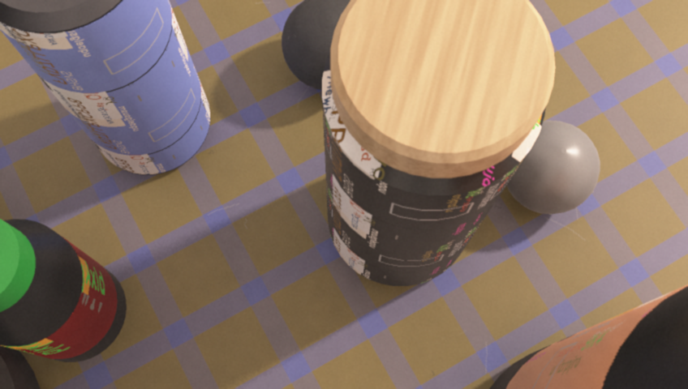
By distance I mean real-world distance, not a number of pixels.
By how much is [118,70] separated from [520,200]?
0.559ft

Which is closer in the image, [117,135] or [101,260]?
[117,135]

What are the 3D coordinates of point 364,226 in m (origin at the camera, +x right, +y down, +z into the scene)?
(0.007, 0.011, 0.254)

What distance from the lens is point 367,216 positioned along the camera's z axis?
242mm

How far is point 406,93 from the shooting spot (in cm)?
19.0

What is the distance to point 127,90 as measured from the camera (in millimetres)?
265

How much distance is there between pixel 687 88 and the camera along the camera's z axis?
1.182 ft

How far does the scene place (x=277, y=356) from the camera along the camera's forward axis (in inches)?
12.66

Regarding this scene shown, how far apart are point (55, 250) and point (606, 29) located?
0.268 meters

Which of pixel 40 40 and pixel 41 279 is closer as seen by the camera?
pixel 40 40

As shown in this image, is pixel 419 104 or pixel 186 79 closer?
pixel 419 104

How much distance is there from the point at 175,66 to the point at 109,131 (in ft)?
0.125

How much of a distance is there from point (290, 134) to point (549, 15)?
13.9 centimetres

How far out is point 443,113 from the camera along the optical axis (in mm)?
188

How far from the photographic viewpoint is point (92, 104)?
269 millimetres

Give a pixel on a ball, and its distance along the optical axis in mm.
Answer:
(556,170), 307 mm

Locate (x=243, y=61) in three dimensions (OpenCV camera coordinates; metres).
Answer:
(-0.047, -0.063, 0.363)

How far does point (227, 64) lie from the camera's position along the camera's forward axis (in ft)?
1.189
